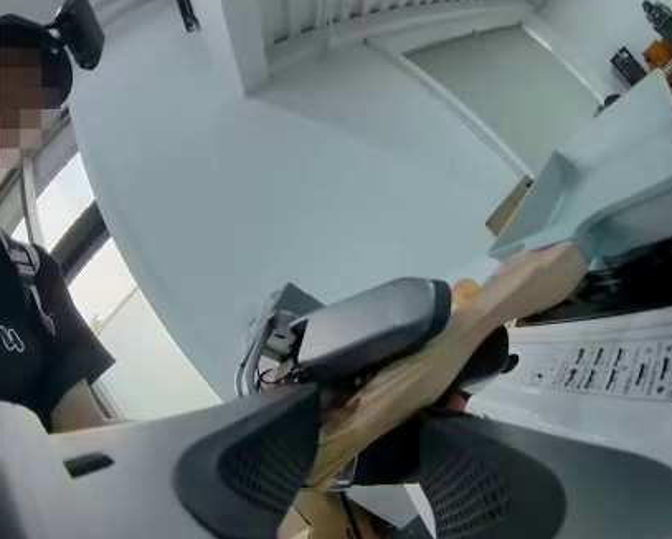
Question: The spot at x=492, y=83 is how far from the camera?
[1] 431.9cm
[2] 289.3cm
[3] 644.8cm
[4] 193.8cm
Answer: 4

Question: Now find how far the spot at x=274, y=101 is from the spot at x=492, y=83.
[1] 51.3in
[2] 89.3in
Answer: 2

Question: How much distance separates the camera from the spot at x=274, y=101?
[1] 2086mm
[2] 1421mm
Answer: 2

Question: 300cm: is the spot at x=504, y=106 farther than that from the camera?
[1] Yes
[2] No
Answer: 2

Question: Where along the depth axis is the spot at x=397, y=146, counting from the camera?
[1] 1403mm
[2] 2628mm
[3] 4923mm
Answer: 1

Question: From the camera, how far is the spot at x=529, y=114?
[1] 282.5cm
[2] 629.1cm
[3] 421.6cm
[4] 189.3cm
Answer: 4

